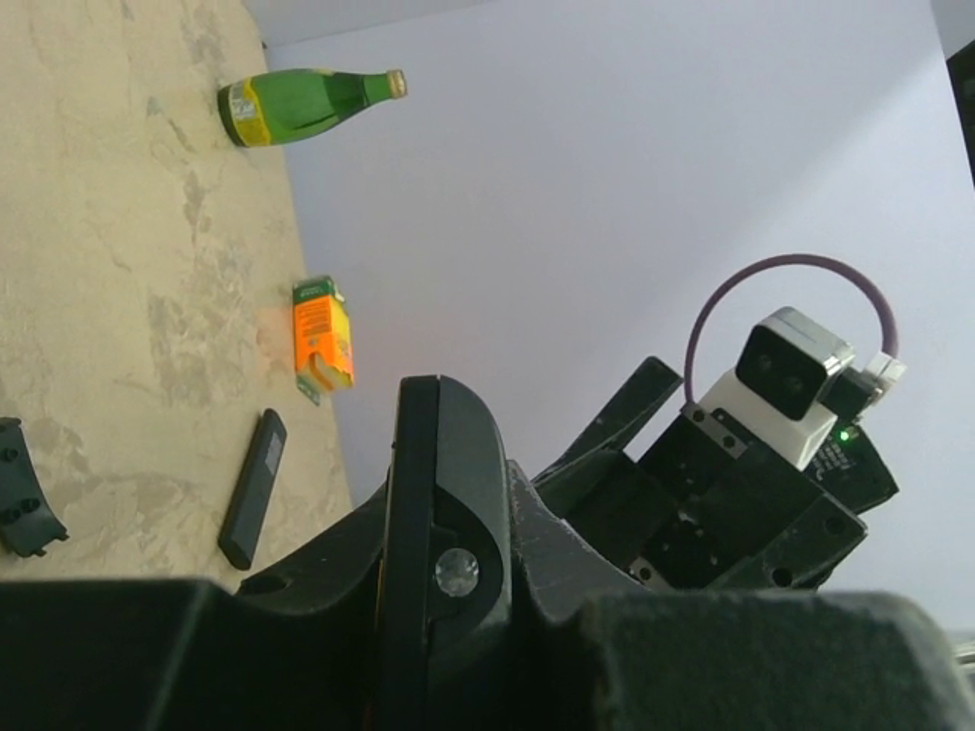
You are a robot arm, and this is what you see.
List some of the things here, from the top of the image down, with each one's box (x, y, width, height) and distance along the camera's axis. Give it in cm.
1. green glass bottle: [218, 69, 189, 77]; 59.3 cm
2. orange juice carton: [292, 276, 61, 128]; 69.3 cm
3. black plastic part: [218, 408, 68, 162]; 44.9 cm
4. black plastic part: [0, 417, 69, 140]; 26.4 cm

